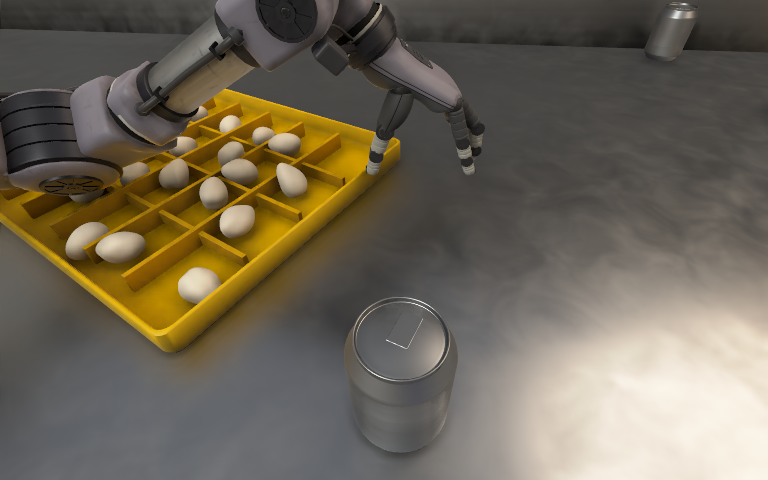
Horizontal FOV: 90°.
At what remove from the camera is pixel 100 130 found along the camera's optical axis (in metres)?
0.361

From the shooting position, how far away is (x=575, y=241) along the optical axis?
0.425 m

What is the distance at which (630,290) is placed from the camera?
37.3cm

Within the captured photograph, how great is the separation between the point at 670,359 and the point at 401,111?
0.327 m

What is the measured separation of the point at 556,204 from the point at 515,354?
22.9cm

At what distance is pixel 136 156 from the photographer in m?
0.408

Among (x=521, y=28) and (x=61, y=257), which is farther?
(x=521, y=28)

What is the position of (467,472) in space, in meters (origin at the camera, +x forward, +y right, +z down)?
(0.261, 0.057, 0.158)

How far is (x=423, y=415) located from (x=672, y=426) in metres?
0.198

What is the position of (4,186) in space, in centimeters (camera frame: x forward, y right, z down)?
(38.6, -38.2, -5.4)

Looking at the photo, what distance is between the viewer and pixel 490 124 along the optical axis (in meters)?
0.634

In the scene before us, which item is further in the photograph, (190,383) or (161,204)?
(161,204)

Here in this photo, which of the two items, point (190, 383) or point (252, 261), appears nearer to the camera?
point (190, 383)

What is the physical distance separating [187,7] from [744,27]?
153.3cm

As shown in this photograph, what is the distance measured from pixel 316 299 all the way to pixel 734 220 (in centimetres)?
48.4

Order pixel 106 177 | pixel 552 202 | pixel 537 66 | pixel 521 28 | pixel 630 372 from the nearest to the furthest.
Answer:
pixel 630 372 → pixel 106 177 → pixel 552 202 → pixel 537 66 → pixel 521 28

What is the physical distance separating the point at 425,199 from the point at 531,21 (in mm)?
846

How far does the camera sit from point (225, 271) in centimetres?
39.6

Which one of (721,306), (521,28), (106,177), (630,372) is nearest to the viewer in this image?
(630,372)

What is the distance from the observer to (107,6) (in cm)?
121.5

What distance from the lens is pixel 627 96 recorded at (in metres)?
0.704

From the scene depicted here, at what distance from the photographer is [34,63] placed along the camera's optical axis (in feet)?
2.995

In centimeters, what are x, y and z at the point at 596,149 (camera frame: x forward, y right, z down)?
(56.8, 31.5, -13.4)
